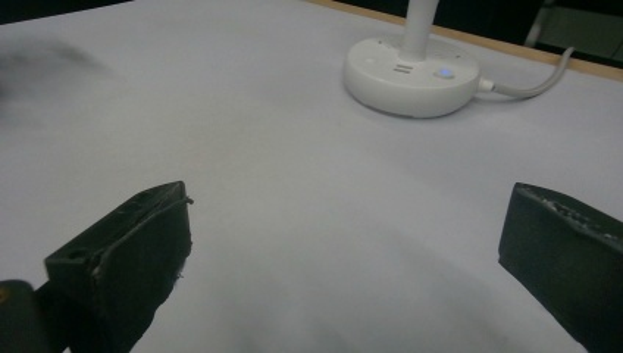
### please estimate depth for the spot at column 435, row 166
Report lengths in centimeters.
Estimated at 22.0 centimeters.

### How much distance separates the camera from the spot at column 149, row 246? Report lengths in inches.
Roughly 2.7 inches.

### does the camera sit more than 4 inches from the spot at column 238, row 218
yes

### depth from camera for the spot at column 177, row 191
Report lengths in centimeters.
Around 8.1 centimeters.

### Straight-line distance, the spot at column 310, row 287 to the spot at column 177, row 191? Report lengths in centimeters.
approx 9.5 centimeters

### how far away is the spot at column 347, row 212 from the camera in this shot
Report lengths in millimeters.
The spot at column 347, row 212 sits about 190 millimeters away.

